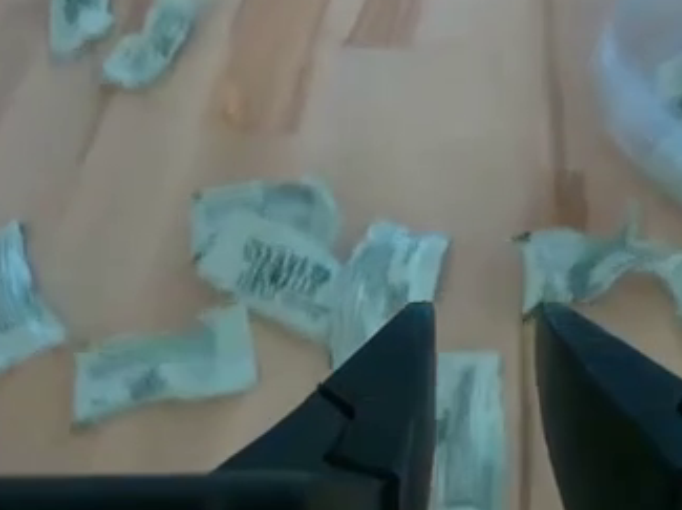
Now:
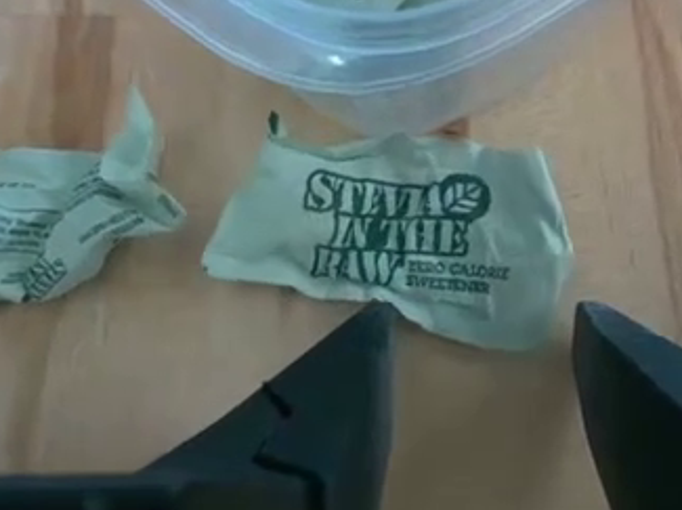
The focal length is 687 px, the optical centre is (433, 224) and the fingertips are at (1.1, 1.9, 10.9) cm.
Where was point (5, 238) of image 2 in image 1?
[564, 271]
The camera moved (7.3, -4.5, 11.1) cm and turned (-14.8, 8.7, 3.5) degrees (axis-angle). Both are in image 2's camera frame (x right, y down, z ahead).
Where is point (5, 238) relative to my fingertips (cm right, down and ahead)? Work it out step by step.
Same point in image 1: (564, 271)
Lens distortion: small
Without the rotation = (564, 271) rotated by (14.8, -8.7, -3.5) degrees = (456, 87)
Shift in x = 456 − 5 = 451 px
Pixels from centre = 456 − 433 = 23 px
Depth = (focal length × move right − pixels from centre × move ahead) / shift = (687 × 7.3 − 23 × 11.1) / 451 = (5015.1 − 255.3) / 451 = 4759.8 / 451 = 10.6 cm
Right of the camera = (x − centre x) × depth / focal length = (5 − 433) × 10.6 / 687 = -6.6 cm
Down from the camera = (y − centre y) × depth / focal length = (238 − 224) × 10.6 / 687 = 0.2 cm
Offset = (right, down, depth) − fingertips = (-6.6, 0.2, 10.6) − (1.1, 1.9, 10.9) = (-7.7, -1.7, -0.3) cm
Between the fingers? no
